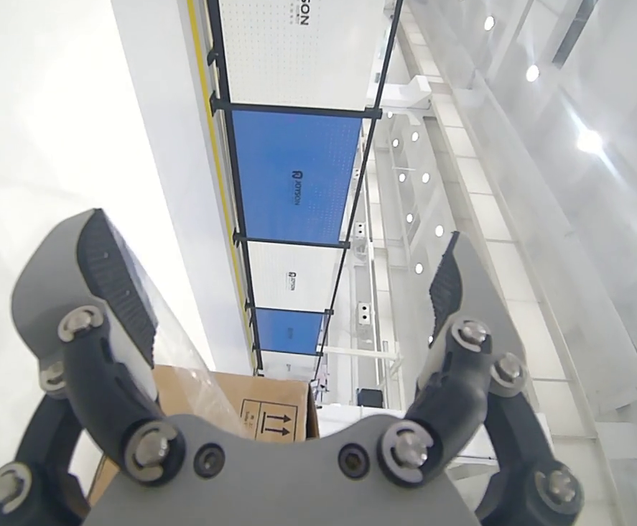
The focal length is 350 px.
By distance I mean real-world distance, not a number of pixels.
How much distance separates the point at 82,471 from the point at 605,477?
367.51 inches

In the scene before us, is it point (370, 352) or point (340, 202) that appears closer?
point (340, 202)

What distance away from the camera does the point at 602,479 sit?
6.749m

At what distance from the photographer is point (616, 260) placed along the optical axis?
23.999 ft

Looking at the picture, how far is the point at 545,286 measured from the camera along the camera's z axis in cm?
823.5

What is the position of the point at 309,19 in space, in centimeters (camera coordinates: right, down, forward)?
(-4.5, -138.2, 178.7)

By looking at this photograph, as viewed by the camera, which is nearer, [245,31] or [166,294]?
[166,294]

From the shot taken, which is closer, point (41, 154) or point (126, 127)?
point (41, 154)

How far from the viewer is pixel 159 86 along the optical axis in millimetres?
1448

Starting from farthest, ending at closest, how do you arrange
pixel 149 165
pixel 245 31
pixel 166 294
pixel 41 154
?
pixel 245 31 → pixel 166 294 → pixel 149 165 → pixel 41 154

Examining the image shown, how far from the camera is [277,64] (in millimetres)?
2002

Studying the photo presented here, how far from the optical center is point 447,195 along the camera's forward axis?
10.031 m

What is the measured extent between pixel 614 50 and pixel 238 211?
8.085 metres

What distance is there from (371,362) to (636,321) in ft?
17.709

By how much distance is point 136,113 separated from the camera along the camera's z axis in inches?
9.75

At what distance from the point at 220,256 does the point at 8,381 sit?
2.881 m

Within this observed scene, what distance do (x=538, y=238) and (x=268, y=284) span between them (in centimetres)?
751.9

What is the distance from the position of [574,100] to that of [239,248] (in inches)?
328.10

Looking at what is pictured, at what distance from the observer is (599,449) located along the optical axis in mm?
7006

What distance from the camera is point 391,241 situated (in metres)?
10.406

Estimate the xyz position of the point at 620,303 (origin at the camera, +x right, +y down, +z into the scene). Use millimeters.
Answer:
(6110, 837, 7340)

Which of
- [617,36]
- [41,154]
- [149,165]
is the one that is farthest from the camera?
[617,36]

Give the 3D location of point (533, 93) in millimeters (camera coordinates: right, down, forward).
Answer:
(5363, -4179, 8385)
